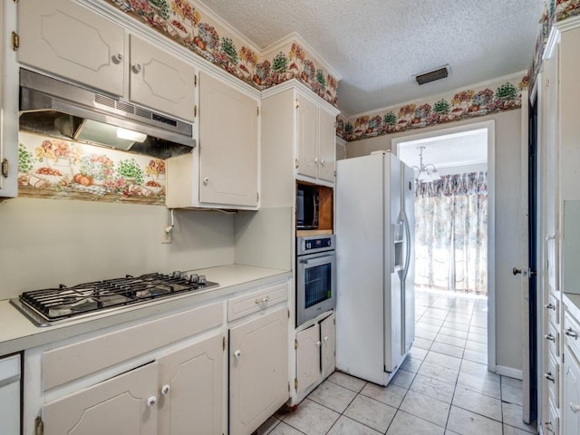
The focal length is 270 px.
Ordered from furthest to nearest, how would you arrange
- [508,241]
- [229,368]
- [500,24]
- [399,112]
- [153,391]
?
[399,112] → [508,241] → [500,24] → [229,368] → [153,391]

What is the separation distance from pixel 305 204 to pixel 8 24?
5.71 ft

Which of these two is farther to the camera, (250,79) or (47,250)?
(250,79)

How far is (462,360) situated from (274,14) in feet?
10.8

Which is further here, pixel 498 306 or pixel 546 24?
pixel 498 306

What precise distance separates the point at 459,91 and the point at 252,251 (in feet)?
8.24

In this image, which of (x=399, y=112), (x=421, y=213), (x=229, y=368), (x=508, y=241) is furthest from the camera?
(x=421, y=213)

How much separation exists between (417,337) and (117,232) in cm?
319

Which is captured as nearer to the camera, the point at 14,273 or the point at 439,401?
the point at 14,273

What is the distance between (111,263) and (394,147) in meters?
2.80

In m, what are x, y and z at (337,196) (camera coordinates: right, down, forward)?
(0.41, -0.19, 2.38)

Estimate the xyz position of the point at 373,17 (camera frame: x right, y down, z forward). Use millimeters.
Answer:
(544, -1297, 1776)

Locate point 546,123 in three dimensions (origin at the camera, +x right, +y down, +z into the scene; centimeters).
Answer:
(136, -50, 145)

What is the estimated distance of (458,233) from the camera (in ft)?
17.3

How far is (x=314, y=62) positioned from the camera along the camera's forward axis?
217 centimetres

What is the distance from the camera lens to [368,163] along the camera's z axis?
221 centimetres

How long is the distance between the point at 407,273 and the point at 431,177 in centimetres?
215

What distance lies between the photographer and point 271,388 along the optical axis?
5.61 ft

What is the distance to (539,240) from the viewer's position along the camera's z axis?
1.58m

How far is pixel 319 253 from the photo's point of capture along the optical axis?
84.2 inches

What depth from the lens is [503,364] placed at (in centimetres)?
237

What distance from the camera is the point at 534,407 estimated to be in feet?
6.04

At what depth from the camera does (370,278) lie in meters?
2.19
